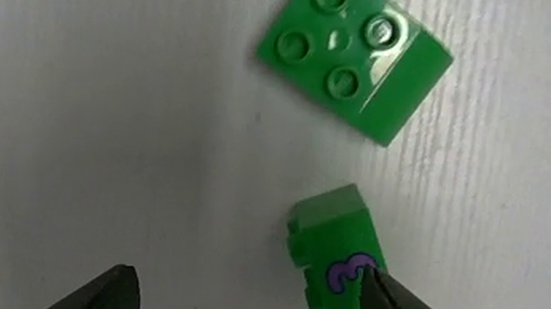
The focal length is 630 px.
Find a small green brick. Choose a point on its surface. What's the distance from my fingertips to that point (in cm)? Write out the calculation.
Where the fingertips would meet: at (247, 281), depth ≈ 14.9 cm
Small green brick: at (339, 42), depth ≈ 16.0 cm
Ahead = object depth - fingertip depth = 16.0 - 14.9 = 1.1 cm
Right of the fingertips ≈ 2.3 cm
Down from the fingertips ≈ -6.0 cm
Distance = √(ahead² + right² + down²) = √(1.1² + 2.3² + (-6.0)²) = 6.5 cm
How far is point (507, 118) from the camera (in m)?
0.184
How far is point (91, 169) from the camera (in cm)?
19.0
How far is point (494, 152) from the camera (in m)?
0.186
